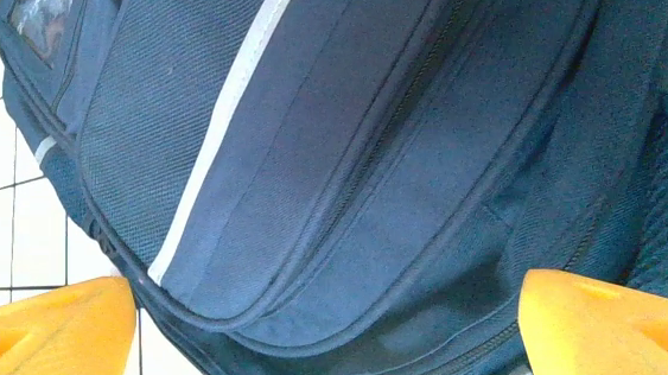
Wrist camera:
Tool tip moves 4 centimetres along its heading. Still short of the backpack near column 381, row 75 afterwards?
Yes
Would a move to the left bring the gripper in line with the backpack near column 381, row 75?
No
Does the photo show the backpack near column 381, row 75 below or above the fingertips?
Above
